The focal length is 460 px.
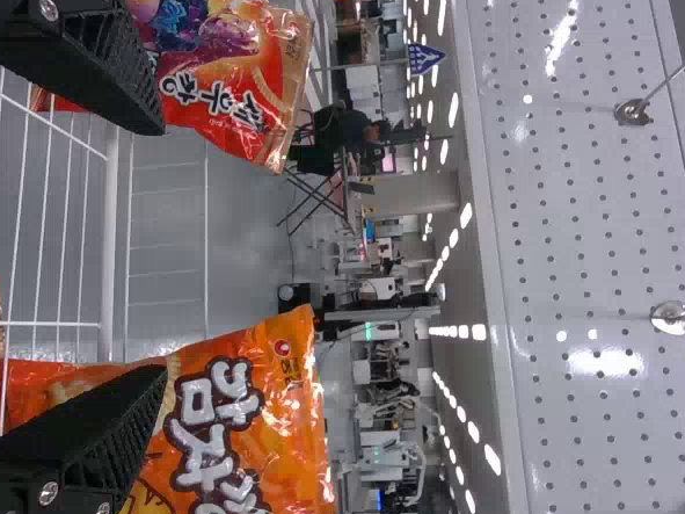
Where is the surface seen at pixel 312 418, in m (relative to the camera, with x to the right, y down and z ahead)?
(-0.024, 0.128, 0.366)

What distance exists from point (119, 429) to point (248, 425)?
23.8 cm

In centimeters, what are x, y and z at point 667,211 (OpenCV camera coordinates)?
(27.0, -3.8, 37.3)

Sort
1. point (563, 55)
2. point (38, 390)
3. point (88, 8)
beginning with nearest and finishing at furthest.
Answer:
point (88, 8) → point (38, 390) → point (563, 55)

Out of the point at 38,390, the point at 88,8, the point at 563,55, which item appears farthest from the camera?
the point at 563,55

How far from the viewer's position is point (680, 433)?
1.125ft

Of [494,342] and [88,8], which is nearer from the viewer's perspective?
[88,8]

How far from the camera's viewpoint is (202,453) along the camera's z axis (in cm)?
33.0

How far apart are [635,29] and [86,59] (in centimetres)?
46.6

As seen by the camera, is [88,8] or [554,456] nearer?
[88,8]

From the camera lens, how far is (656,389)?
349mm

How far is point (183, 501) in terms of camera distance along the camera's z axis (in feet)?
1.07

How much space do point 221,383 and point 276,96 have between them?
0.26 meters

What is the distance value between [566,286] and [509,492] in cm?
16.9

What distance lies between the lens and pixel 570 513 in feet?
1.13

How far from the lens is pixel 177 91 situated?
1.264ft

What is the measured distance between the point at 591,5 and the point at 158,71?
1.295 feet

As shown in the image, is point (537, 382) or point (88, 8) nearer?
point (88, 8)

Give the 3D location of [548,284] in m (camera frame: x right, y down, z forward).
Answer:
(0.171, 0.023, 0.377)

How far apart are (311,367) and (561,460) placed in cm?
20.8

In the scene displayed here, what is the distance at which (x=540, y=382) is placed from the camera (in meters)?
0.36

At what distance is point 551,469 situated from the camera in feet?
1.16

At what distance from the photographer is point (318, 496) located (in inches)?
14.23
